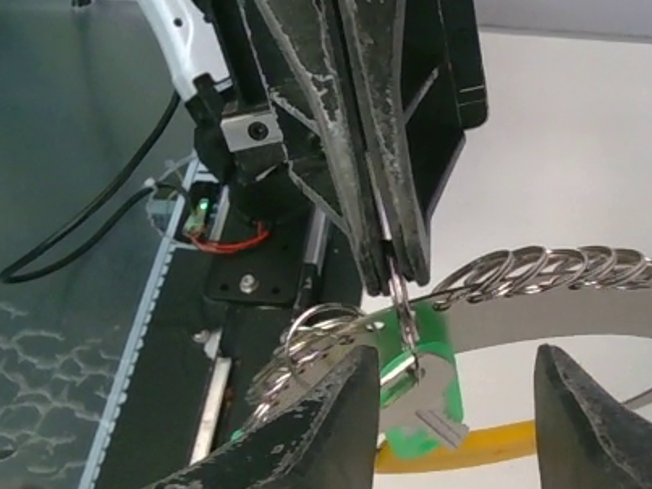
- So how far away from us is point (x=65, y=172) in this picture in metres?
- 0.664m
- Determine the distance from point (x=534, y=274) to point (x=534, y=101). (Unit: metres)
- 0.539m
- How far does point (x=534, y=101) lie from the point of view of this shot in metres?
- 0.654m
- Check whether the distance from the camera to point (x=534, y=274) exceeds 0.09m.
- Yep
